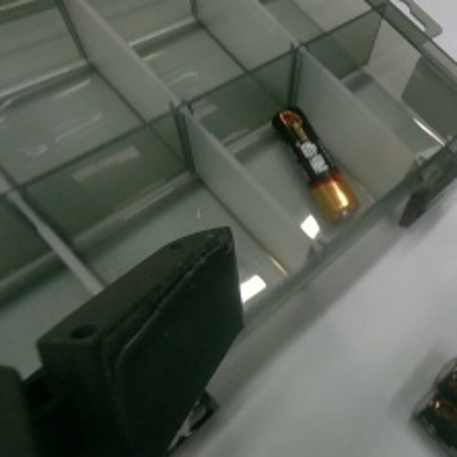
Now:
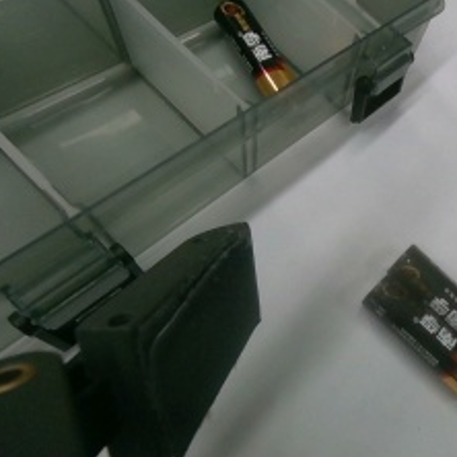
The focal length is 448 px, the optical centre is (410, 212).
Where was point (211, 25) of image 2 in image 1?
[268, 127]
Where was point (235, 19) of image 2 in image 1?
[294, 129]
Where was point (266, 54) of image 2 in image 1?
[323, 165]
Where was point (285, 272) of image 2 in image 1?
[338, 385]
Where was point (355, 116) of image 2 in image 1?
[403, 221]
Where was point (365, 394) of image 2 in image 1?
out of view
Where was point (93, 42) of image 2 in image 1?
[165, 161]
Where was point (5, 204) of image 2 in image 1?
hidden
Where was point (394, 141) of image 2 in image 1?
[437, 242]
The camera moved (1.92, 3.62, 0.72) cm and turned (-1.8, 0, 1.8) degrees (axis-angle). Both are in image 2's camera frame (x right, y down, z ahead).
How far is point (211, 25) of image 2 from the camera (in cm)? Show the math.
Same point in image 1: (268, 127)
Lens distortion: small
Without the rotation = (268, 127) rotated by (1.8, 0, -1.8) degrees = (264, 117)
Parallax in y = 117 - 25 = 92 px
Pixels from centre = 117 - 212 = -95 px
Depth = (focal length × move down - pixels from centre × move ahead) / parallax = (448 × 3.62 - (-95) × 0.72) / 92 = (1621.76 - (-68.4)) / 92 = 1690.16 / 92 = 18.4 cm
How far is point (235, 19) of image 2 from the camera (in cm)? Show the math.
Same point in image 1: (294, 129)
Lens distortion: small
Without the rotation = (294, 129) rotated by (1.8, 0, -1.8) degrees = (290, 118)
Parallax in y = 118 - 19 = 99 px
Pixels from centre = 118 - 212 = -94 px
Depth = (focal length × move down - pixels from centre × move ahead) / parallax = (448 × 3.62 - (-94) × 0.72) / 99 = (1621.76 - (-67.68)) / 99 = 1689.44 / 99 = 17.1 cm
